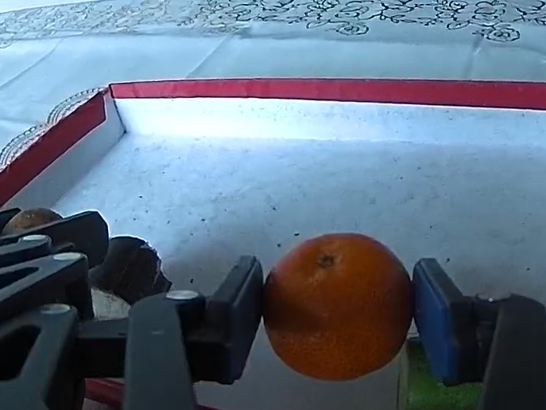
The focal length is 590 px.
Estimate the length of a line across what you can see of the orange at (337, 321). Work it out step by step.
True span ≈ 3.5 cm
Edges: (337, 233), (337, 380)
Span in the image = 380 - 233 = 147 px
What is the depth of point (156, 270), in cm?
21.5
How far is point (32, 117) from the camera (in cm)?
41.1
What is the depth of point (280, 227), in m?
0.26
